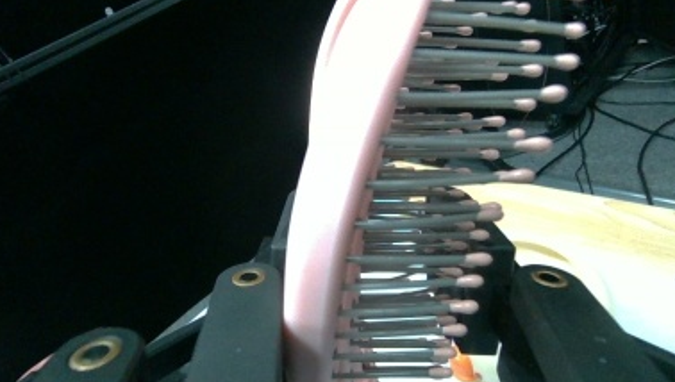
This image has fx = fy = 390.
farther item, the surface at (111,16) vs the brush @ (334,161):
surface at (111,16)
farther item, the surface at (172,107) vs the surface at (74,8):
surface at (172,107)
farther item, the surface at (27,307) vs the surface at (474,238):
surface at (27,307)
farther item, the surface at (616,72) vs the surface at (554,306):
surface at (616,72)
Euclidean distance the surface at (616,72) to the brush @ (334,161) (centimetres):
199.9
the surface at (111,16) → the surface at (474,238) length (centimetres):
104.4
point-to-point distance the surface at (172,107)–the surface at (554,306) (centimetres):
109.9
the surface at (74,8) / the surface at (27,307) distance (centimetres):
71.4
